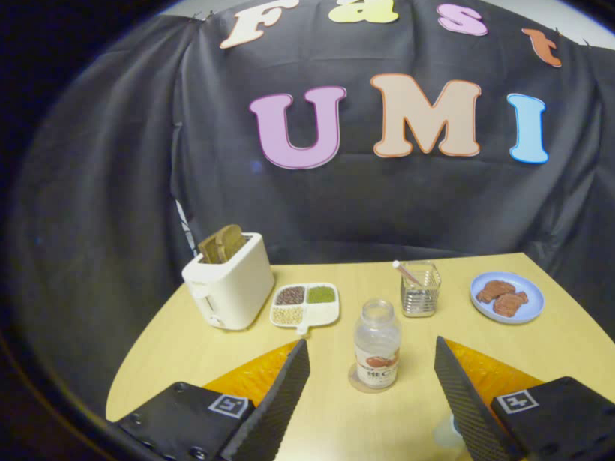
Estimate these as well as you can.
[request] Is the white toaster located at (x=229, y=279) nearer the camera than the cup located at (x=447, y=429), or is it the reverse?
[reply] the cup
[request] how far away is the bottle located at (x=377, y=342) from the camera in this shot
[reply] around 24.0cm
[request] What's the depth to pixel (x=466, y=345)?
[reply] around 32.7cm
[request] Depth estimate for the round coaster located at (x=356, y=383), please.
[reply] around 31.4cm
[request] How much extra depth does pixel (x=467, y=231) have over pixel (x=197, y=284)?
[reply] around 28.2cm
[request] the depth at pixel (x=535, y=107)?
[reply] around 45.7cm
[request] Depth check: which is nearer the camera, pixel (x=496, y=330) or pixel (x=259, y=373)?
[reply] pixel (x=259, y=373)
